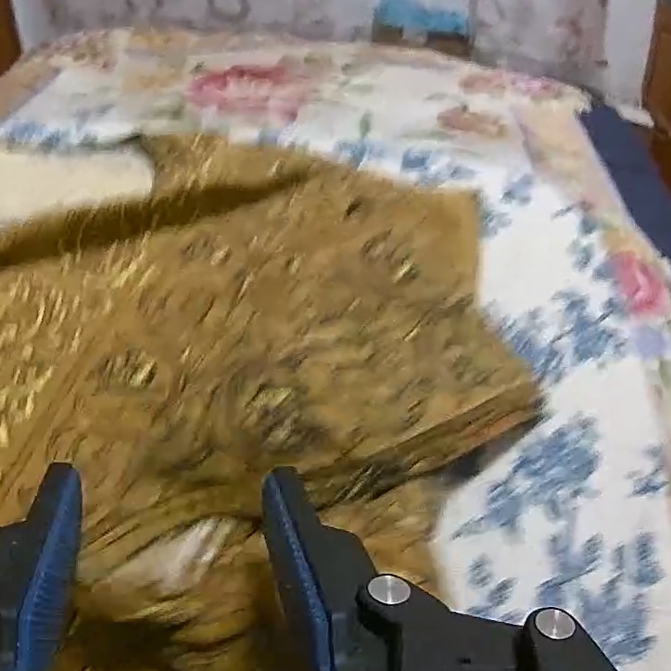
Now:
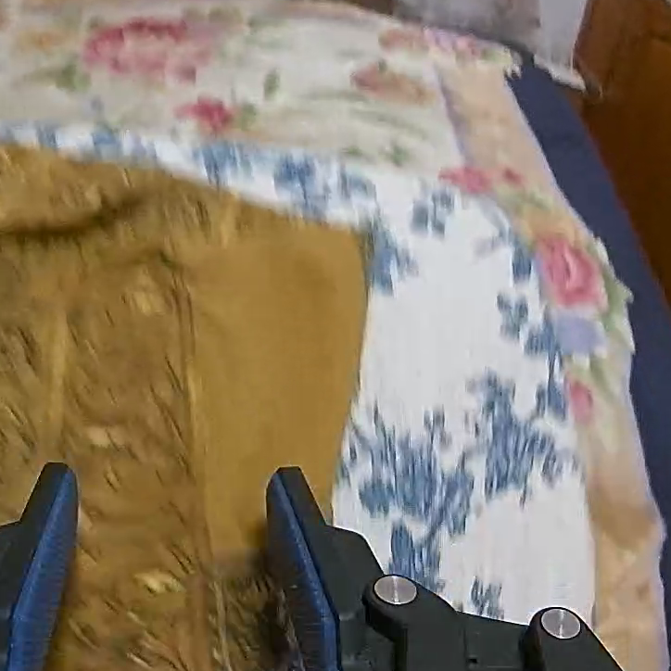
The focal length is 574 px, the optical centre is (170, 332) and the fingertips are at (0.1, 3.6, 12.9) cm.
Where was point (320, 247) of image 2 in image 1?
[440, 206]
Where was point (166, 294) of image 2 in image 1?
[331, 239]
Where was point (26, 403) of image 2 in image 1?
[223, 315]
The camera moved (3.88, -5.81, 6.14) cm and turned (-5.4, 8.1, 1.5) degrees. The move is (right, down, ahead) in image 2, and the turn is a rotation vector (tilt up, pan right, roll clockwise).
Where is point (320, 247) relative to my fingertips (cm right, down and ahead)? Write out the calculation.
In image 1: (440, 206)
Lens distortion: too large to triangulate
Depth ≈ 19.5 cm
Right of the camera ≈ 5.3 cm
Down from the camera ≈ -3.0 cm
From the fingertips = (right, down, depth) − fingertips = (5.3, -3.0, 19.5) − (0.1, 3.6, 12.9) = (5.2, -6.6, 6.6) cm
Between the fingers? no
